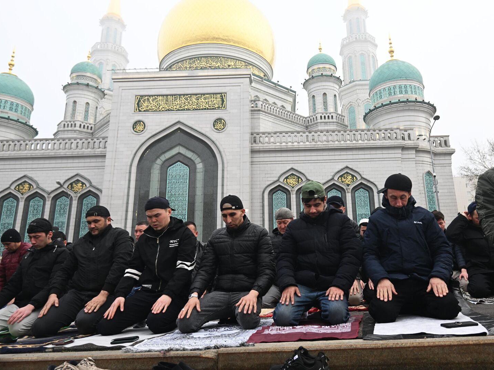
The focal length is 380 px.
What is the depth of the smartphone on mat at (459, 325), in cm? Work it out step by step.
Edge pixels: (440, 326), (477, 322)
Actual size ≈ 27.2 cm
Size in the image = √((477 − 440)² + (326 − 322)²) = 37 px
Distance = focal length × actual size ÷ size in the image = 380 × 27.2 ÷ 37 = 279.4 cm
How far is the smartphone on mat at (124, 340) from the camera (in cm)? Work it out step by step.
Edge pixels: (110, 342), (139, 338)
Actual size ≈ 24.9 cm
Size in the image = √((139 − 110)² + (342 − 338)²) = 29 px
Distance = focal length × actual size ÷ size in the image = 380 × 24.9 ÷ 29 = 326.3 cm
